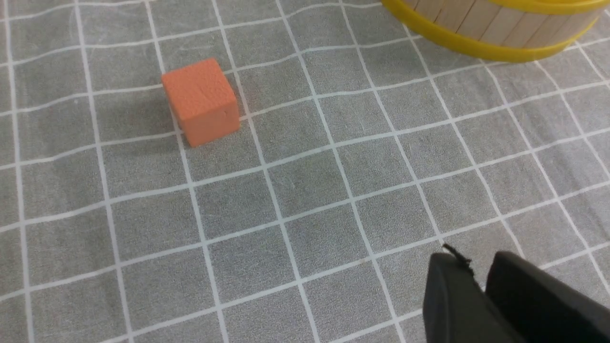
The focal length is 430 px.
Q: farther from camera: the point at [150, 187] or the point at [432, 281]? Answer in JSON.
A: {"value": "point at [150, 187]"}
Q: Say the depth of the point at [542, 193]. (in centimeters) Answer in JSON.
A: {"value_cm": 30.8}
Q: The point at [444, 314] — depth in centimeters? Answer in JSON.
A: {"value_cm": 9.4}
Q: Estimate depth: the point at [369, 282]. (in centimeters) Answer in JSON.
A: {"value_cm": 26.5}
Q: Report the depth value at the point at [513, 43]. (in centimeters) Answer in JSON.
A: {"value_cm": 33.4}
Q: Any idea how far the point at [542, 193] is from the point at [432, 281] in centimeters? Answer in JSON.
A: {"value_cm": 23.8}
